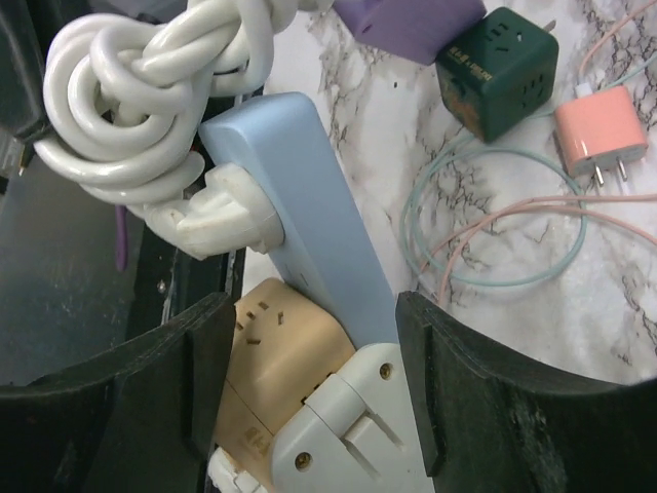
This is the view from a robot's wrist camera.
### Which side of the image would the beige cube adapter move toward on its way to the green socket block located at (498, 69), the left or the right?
right

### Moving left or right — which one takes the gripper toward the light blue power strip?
left

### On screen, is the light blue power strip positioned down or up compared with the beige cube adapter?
up

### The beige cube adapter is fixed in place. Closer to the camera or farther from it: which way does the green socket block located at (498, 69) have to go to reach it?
closer

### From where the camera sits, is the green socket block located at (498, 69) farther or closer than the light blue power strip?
farther

